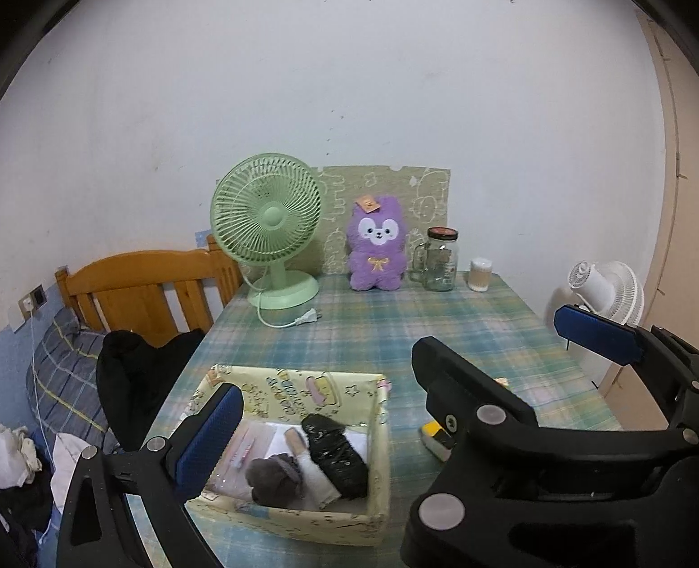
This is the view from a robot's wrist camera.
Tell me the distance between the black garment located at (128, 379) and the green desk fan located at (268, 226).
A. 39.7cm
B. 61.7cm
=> B
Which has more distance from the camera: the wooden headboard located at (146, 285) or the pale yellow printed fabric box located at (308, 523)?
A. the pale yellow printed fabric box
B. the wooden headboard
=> B
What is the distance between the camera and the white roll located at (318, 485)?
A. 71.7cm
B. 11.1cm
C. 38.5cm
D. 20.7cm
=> D
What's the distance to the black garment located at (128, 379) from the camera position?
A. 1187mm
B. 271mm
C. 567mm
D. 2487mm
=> C
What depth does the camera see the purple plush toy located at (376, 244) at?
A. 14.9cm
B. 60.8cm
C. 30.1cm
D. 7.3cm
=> B
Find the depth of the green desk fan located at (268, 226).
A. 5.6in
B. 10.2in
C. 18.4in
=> C
